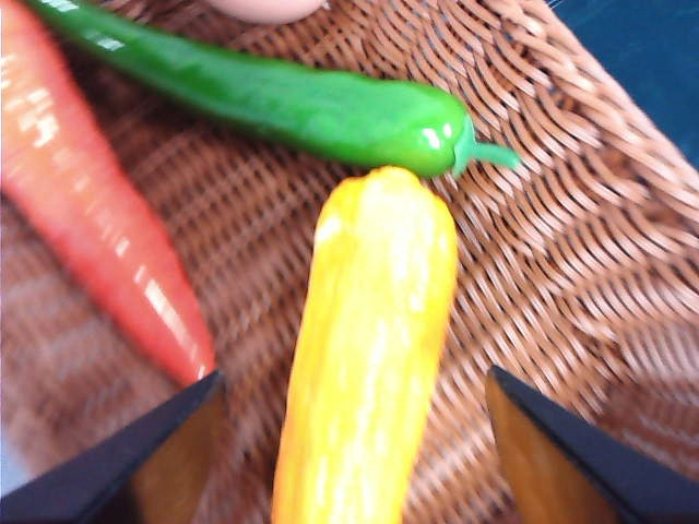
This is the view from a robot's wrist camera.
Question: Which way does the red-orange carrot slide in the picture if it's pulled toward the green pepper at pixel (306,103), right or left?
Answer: Right.

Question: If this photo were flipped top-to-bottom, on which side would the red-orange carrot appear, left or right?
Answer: Left.

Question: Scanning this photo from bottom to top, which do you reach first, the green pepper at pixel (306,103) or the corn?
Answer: The corn.

